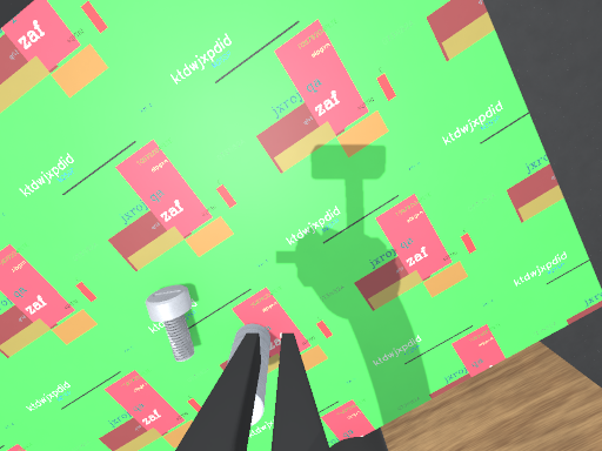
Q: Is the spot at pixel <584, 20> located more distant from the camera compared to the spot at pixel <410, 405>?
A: Yes
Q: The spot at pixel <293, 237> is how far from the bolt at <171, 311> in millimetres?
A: 131 mm
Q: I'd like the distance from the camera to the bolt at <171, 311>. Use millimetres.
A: 260 mm
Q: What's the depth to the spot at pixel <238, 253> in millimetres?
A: 286 mm
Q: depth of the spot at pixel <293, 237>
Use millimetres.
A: 285 mm
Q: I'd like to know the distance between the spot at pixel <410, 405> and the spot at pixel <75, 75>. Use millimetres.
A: 480 mm
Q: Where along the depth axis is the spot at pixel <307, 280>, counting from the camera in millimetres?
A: 297 mm
